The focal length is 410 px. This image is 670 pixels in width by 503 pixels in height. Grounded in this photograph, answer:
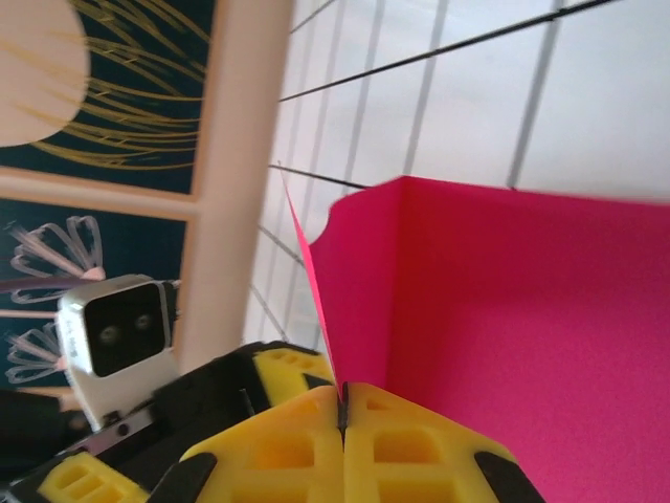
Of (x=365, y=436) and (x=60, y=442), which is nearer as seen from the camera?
(x=365, y=436)

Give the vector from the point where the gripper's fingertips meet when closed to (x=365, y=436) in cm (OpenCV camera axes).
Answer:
(0.3, -0.4, -2.5)

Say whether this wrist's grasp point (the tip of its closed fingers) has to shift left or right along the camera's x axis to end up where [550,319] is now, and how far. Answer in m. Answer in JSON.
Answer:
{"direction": "right", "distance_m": 0.094}

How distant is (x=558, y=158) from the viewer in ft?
0.610

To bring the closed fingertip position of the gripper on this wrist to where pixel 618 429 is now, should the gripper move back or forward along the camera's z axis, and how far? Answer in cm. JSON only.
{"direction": "forward", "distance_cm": 6.1}

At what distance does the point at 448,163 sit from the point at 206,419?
0.684ft

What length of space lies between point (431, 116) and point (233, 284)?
1.743 ft

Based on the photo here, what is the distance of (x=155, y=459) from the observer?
0.206 m

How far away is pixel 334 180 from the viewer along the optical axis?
422 millimetres

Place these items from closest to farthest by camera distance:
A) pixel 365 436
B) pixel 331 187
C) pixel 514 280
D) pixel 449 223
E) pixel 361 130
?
pixel 365 436, pixel 514 280, pixel 449 223, pixel 361 130, pixel 331 187

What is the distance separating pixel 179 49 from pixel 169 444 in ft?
1.948

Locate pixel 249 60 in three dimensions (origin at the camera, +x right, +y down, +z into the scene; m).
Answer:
(-0.135, -0.310, 0.651)

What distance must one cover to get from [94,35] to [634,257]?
2.277 ft

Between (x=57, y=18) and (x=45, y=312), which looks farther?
(x=45, y=312)

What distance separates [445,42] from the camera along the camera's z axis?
27.1 cm

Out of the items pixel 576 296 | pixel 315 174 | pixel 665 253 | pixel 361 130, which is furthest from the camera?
pixel 315 174

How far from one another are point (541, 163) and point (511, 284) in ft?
0.194

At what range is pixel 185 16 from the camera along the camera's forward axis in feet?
2.002

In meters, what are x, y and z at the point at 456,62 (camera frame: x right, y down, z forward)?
(0.077, -0.122, 0.258)

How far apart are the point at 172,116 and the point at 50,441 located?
20.63 inches

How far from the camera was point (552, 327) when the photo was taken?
18.2cm

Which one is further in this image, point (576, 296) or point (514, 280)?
point (514, 280)

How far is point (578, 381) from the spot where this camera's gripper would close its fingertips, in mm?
126

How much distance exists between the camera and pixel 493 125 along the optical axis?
0.736ft

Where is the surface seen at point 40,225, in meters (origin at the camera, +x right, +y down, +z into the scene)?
(-0.438, -0.045, 0.609)

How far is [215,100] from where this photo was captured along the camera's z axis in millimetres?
649

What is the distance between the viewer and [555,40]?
193 mm
